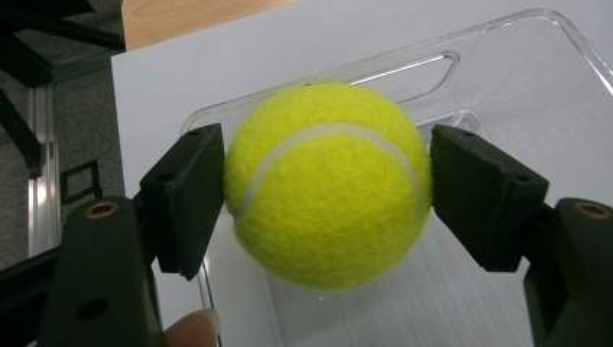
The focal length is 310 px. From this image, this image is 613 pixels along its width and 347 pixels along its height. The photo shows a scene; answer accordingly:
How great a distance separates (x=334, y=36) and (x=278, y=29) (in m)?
0.043

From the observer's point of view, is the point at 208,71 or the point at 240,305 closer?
the point at 240,305

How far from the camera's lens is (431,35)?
216 mm

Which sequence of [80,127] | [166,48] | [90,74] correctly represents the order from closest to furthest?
[166,48] → [80,127] → [90,74]

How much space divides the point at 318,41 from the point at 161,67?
0.118 meters

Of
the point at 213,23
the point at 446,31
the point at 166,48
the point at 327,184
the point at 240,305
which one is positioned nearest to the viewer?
the point at 327,184

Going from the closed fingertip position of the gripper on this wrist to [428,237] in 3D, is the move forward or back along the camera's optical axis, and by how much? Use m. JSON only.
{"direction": "forward", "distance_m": 0.060}

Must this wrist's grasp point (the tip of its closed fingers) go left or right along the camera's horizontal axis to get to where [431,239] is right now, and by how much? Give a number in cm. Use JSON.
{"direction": "right", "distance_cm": 6.2}

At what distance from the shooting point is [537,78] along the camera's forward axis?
0.196 metres

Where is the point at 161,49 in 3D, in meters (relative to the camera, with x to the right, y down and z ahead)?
(-0.111, -0.095, 0.238)

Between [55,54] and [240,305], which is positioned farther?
[55,54]

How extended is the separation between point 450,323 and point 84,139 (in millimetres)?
1169

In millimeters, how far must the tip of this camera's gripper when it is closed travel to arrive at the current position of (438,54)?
75

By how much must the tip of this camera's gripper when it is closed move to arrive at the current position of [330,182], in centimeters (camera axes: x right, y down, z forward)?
(0.1, 0.7, -3.7)

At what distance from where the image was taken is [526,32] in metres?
0.134

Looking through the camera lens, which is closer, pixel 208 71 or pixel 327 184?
pixel 327 184

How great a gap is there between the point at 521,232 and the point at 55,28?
4.286 ft

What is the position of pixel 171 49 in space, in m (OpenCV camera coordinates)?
(-0.103, -0.094, 0.237)

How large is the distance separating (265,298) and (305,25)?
7.39 inches

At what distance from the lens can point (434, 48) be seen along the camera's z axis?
5.17 inches

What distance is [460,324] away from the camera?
152 mm

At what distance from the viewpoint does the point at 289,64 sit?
22.0 cm

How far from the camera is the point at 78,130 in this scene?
101.4 cm

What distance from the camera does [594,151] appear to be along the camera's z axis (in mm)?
177

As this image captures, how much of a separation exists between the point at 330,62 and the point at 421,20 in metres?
0.073

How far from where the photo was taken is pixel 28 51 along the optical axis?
0.998m

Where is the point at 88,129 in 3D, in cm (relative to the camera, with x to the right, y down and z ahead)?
(-70.8, -14.5, 101.3)
